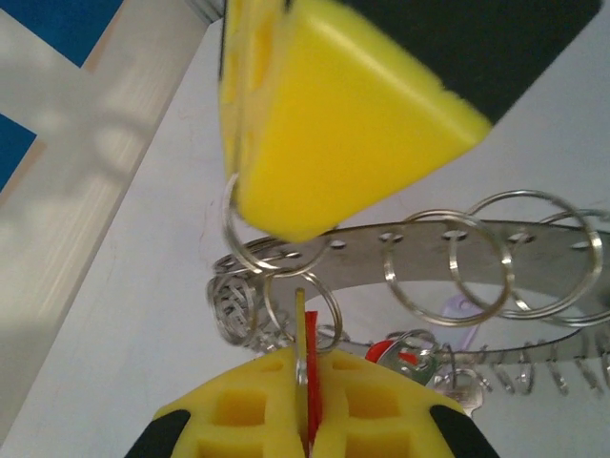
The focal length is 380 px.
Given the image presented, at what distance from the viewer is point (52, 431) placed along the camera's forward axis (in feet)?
1.29

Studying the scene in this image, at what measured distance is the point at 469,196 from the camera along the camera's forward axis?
0.24 metres

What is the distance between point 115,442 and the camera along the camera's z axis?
33.1 cm

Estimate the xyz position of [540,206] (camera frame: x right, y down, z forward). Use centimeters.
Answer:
(13.6, -1.3, 21.5)

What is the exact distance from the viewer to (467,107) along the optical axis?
0.169 feet

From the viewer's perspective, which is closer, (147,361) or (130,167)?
(147,361)

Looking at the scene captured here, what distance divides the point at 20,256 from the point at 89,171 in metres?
0.15

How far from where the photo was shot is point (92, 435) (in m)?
0.35

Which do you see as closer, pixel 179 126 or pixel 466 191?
pixel 466 191

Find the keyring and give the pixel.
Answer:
[534, 251]

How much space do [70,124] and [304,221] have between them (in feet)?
1.98

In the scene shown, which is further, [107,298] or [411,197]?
[107,298]

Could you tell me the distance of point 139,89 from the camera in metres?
0.62

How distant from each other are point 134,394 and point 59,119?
40.8 centimetres

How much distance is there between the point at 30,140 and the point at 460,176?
545 millimetres

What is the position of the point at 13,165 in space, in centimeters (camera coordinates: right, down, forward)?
(-38.3, -8.2, 48.6)

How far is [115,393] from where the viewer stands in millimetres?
361

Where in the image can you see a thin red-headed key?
(310, 329)

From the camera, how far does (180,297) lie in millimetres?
372
